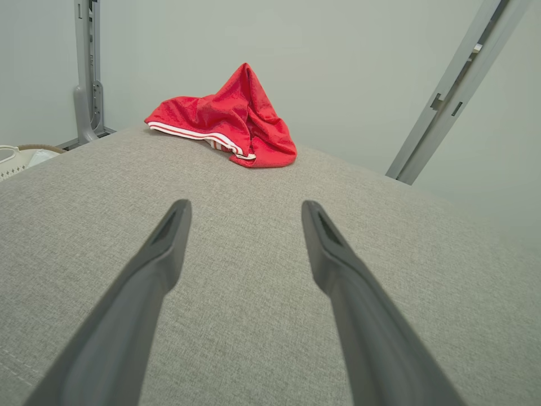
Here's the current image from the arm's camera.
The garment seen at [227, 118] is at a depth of 40cm.
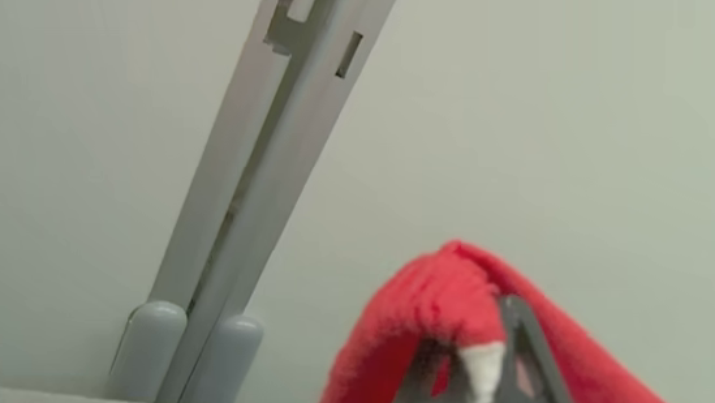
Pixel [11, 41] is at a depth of 43cm.
